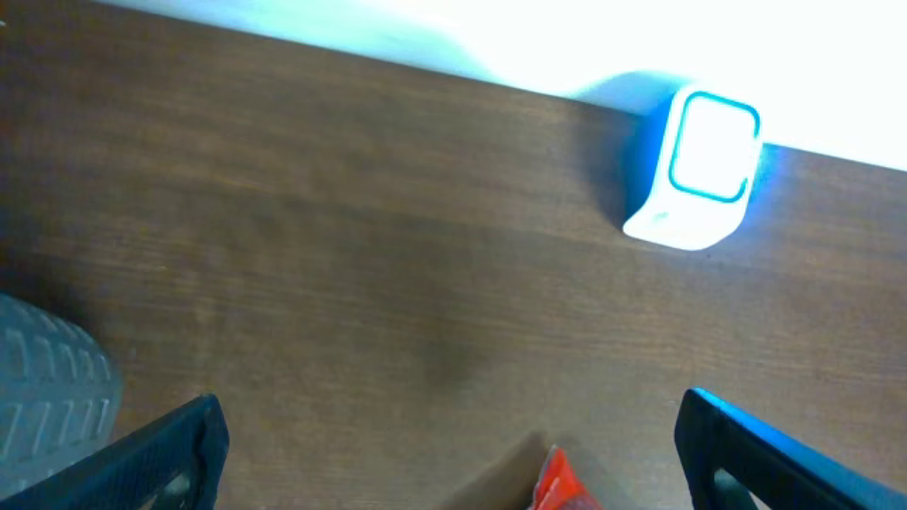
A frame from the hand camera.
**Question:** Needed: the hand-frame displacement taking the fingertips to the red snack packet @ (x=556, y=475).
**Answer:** 7.8 cm to the right / 23.7 cm down / 17.4 cm forward

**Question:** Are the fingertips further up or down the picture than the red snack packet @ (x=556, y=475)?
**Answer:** up

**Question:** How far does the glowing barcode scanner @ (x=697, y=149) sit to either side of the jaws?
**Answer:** 20.3 cm to the right

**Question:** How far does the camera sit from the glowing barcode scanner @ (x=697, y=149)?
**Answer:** about 38.4 cm

